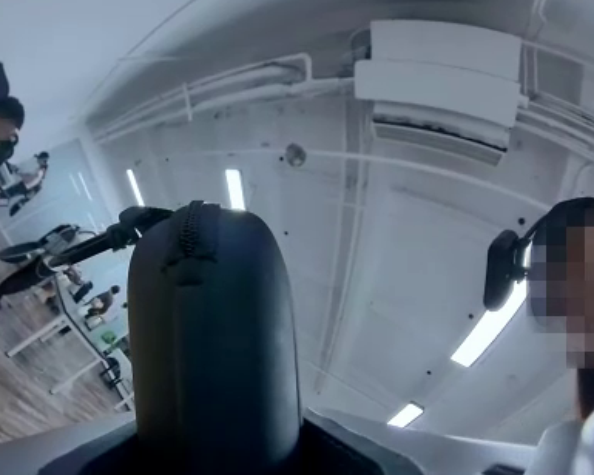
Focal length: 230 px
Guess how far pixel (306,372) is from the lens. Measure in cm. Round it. Roughly 443cm
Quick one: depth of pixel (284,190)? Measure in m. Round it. Roughly 3.25m
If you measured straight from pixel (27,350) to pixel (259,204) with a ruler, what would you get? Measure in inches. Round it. Roughly 143in
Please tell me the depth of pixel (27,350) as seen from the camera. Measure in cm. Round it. Roughly 119cm
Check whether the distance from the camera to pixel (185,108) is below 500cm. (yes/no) Yes
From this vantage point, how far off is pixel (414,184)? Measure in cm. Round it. Roughly 231cm
